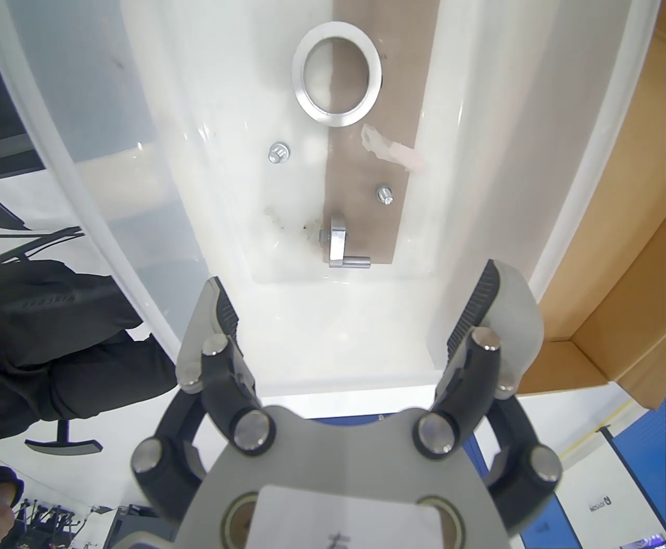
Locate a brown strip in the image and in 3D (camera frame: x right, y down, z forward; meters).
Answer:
(410, 78), at (0.041, -0.112, 0.148)

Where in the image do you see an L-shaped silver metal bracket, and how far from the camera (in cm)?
[338,246], 19.1 cm

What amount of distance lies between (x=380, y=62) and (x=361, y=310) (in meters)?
0.20

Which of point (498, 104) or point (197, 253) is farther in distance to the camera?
point (197, 253)

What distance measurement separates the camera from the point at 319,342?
281 millimetres

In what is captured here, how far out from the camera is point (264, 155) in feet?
0.54

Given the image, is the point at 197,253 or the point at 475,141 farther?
the point at 197,253

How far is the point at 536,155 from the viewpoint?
15.2 centimetres

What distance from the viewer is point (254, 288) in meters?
0.23

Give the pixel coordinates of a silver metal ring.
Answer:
(336, 118)

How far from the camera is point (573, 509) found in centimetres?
275.5

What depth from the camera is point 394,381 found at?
0.532 feet

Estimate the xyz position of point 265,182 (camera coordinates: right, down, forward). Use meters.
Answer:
(-0.055, -0.058, 0.175)

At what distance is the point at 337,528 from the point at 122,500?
4.98m

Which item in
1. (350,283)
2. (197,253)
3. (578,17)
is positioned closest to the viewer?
(578,17)

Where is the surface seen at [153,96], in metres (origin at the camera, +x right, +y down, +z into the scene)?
(-0.114, -0.100, 0.138)

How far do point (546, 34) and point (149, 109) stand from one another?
9.57 inches

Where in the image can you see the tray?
[77, 171]

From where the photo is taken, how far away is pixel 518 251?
0.16 m

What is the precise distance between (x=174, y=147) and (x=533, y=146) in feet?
0.76

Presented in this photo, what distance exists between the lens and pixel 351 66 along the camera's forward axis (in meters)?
0.14
